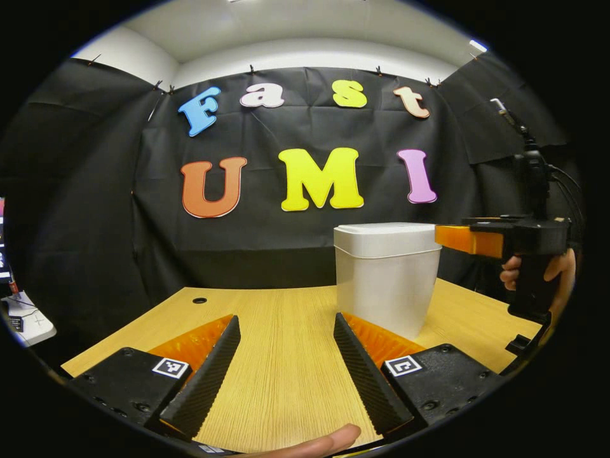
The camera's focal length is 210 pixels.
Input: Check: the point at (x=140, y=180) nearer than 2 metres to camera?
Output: yes
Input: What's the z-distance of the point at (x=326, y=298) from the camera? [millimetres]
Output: 640 millimetres
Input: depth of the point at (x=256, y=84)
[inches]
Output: 31.2 inches
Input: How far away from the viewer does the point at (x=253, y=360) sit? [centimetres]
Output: 30.3 centimetres
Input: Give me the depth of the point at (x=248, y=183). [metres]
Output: 0.786 metres
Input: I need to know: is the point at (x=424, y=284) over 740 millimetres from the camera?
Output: no
